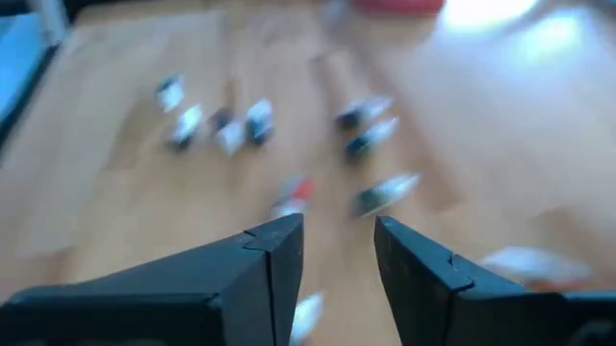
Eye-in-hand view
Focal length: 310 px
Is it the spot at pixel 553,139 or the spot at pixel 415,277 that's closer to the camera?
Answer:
The spot at pixel 415,277.
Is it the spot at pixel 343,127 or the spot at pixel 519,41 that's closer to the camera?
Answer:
The spot at pixel 343,127.
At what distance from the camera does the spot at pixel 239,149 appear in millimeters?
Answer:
Approx. 288 mm.
